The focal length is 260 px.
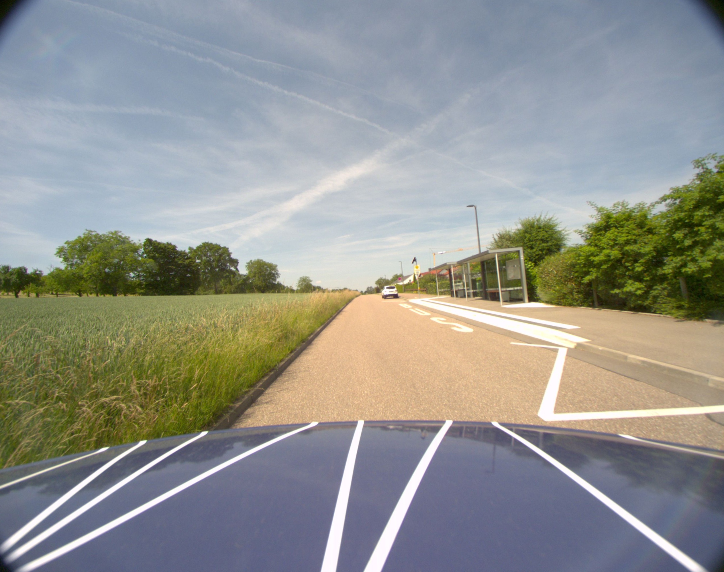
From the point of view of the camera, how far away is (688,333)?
5517 mm

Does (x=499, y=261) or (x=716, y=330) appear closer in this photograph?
(x=716, y=330)

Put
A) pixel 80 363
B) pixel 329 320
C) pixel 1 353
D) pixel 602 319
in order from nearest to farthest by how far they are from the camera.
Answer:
pixel 80 363
pixel 1 353
pixel 602 319
pixel 329 320

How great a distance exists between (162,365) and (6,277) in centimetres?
9956

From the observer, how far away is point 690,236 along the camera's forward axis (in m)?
5.70

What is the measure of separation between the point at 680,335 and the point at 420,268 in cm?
1891

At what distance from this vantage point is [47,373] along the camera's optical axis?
2664mm

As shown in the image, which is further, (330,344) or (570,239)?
(570,239)

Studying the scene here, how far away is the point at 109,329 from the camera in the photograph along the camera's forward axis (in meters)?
5.75

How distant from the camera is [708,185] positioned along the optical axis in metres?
5.29

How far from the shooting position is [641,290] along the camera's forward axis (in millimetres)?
7141

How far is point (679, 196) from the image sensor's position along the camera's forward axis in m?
6.16

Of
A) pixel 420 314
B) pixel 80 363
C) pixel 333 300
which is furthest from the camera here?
pixel 333 300

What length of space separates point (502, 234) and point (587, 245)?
6.59m

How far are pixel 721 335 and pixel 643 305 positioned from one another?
2123 mm

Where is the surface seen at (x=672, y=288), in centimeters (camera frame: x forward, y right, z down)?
(701, 836, 9)

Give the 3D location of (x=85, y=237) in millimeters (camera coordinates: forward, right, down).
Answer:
(48823, -51579, -8914)

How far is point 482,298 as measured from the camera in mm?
18024

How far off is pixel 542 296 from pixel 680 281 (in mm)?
3994

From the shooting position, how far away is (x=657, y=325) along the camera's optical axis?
21.1 feet

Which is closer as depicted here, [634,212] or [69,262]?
[634,212]

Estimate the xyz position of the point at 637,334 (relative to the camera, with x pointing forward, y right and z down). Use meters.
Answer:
(5.80, 6.15, 1.09)

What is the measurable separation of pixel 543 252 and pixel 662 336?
8577 mm
